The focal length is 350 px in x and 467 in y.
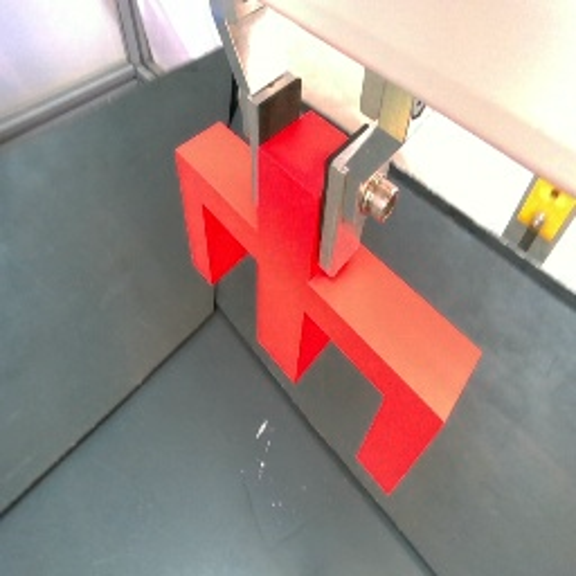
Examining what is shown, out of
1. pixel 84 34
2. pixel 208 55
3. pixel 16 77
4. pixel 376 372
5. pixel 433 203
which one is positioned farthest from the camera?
pixel 84 34

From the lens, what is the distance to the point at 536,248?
30.3cm

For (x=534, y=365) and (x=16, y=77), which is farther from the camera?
(x=16, y=77)

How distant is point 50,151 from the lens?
328 millimetres

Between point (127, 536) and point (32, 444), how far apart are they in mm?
112

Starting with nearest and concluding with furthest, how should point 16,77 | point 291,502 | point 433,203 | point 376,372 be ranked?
point 376,372
point 433,203
point 291,502
point 16,77

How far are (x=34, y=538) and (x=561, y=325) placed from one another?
18.17 inches

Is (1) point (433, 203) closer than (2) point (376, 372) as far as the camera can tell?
No

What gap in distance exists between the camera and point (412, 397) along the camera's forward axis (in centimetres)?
13.3

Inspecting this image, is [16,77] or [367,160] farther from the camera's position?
[16,77]

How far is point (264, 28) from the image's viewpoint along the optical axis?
0.416 feet

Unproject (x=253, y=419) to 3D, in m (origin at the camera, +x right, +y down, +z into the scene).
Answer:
(-0.030, 0.103, 0.376)

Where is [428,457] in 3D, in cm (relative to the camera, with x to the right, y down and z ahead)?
(13.0, 11.1, 31.0)

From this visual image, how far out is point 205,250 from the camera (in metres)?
0.222

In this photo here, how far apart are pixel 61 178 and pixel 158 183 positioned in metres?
0.092

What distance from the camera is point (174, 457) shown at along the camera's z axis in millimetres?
353

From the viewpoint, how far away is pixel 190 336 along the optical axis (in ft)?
1.385

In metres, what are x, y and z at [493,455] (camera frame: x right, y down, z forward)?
(0.175, 0.102, 0.287)

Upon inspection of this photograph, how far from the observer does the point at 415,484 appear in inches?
12.36

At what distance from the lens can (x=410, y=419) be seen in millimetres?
139

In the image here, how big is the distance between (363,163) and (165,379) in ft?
1.111

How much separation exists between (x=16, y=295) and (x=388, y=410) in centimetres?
33.6

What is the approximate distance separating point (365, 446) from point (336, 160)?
0.112 meters
